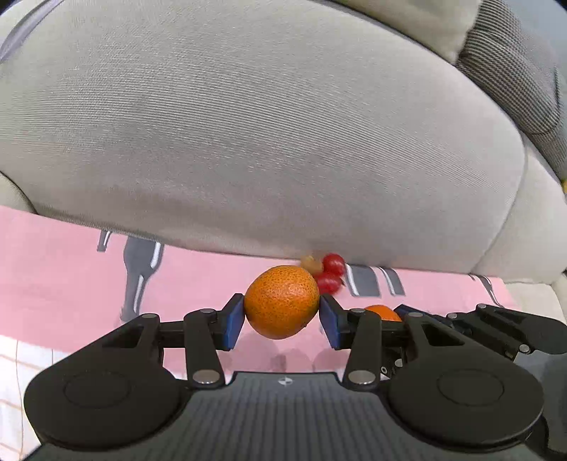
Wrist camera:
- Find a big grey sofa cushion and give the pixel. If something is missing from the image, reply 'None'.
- column 266, row 124
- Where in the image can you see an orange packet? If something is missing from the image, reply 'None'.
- None
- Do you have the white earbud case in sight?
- No.
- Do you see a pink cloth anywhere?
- Yes.
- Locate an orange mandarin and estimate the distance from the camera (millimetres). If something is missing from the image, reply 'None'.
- column 282, row 301, 133 millimeters
